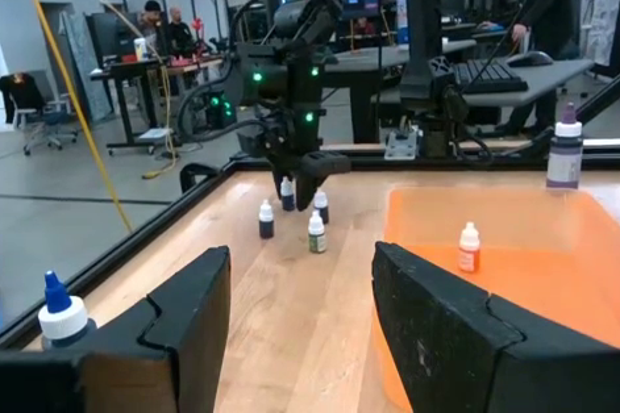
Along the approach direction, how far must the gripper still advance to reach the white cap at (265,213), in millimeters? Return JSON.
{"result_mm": 400}
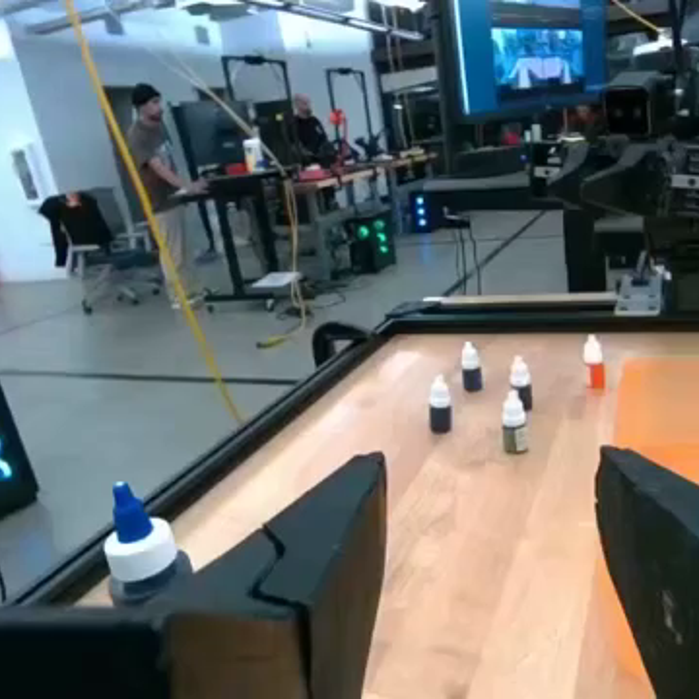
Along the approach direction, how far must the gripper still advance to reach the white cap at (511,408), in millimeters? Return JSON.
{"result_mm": 357}
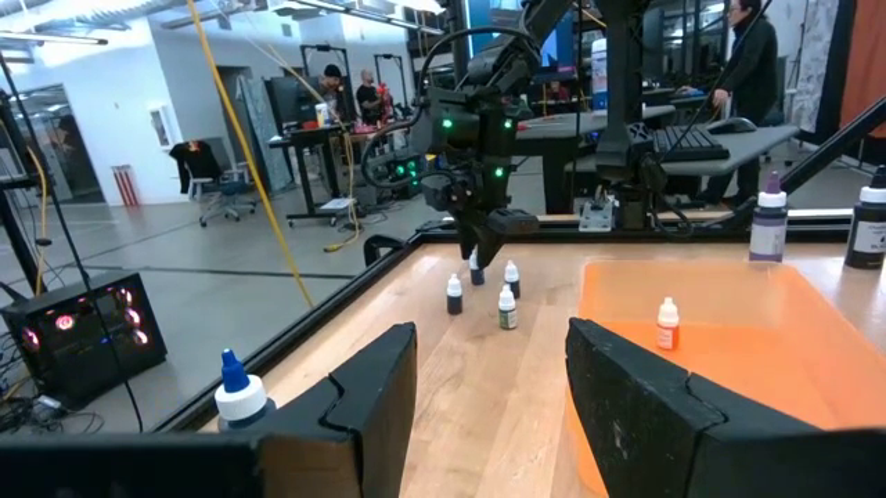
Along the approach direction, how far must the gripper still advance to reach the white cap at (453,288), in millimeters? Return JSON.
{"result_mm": 399}
